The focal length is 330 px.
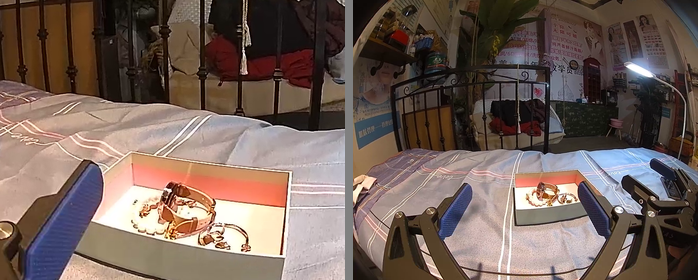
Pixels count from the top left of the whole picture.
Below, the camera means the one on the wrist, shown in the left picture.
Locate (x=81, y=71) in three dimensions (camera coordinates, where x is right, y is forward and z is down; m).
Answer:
(-0.314, 1.064, -0.220)

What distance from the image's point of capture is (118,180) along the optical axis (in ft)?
1.280

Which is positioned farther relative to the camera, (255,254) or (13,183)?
(13,183)

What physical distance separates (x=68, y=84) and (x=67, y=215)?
1070 millimetres

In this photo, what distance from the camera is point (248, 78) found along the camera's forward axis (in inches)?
55.22

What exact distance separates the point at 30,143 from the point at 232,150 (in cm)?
33.8

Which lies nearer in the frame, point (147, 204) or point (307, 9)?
point (147, 204)

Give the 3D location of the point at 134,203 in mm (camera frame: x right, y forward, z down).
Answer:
(-47, 391, 77)

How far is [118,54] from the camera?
1.586 meters

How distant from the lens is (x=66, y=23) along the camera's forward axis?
1.000 m

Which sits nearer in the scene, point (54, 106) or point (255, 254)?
point (255, 254)

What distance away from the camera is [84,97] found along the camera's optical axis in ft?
2.480

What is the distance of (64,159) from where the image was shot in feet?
1.555

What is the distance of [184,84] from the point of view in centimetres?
150.6

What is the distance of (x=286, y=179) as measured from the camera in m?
0.351

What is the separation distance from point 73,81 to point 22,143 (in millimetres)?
580

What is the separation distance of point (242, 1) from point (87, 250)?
0.788 m

